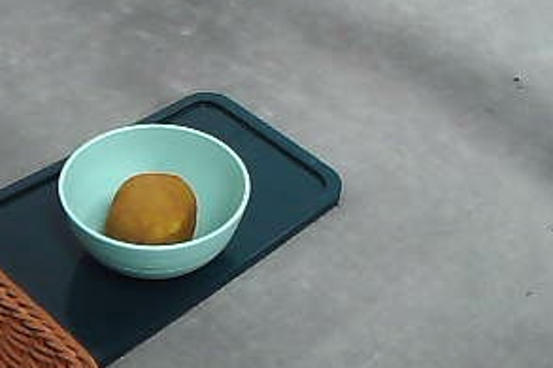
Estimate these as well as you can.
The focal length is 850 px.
In camera coordinates, the mint-green bowl has a depth of 599 millimeters.
The width of the mint-green bowl is 120 millimeters.
